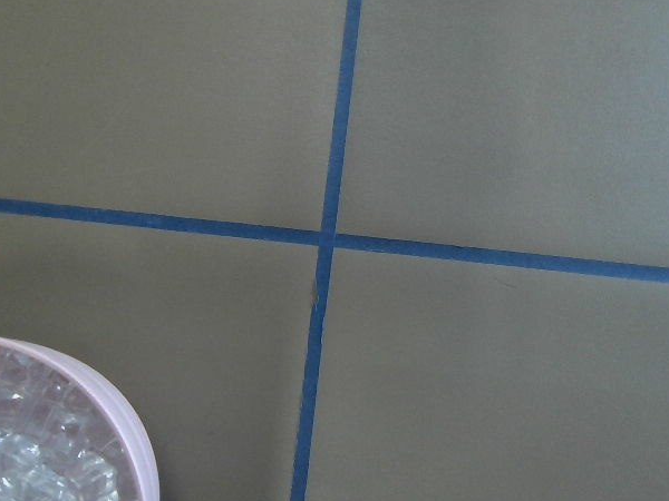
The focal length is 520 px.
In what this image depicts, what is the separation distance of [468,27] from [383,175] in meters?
0.12

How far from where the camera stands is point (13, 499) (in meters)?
0.28

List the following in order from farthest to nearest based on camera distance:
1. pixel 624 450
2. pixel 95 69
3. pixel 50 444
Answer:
pixel 95 69 > pixel 624 450 > pixel 50 444

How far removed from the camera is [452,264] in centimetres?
35.3

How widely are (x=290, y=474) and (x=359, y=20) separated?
318 millimetres

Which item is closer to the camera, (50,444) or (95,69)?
(50,444)

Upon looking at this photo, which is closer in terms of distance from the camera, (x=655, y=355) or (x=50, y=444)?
(x=50, y=444)

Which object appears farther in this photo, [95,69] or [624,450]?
[95,69]

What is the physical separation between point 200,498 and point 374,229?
0.22 metres

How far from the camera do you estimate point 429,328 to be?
35.0 cm

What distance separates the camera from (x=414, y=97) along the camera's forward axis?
362mm

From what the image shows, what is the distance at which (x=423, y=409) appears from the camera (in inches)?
13.65

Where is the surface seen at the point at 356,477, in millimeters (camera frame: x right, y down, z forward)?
(15, 152, 344)

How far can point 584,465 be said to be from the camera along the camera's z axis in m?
0.34

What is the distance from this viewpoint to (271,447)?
34.6 centimetres

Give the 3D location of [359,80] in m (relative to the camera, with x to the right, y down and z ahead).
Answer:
(0.018, -0.119, 0.363)

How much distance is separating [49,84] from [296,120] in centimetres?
17.9

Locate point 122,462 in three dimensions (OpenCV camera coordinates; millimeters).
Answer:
(-121, 121, 292)

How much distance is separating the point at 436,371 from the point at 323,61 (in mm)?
229

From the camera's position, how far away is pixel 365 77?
1.192 ft

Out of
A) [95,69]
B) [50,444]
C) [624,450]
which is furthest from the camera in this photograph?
[95,69]

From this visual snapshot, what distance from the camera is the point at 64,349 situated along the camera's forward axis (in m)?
0.35

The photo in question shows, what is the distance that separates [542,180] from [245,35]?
0.23 metres
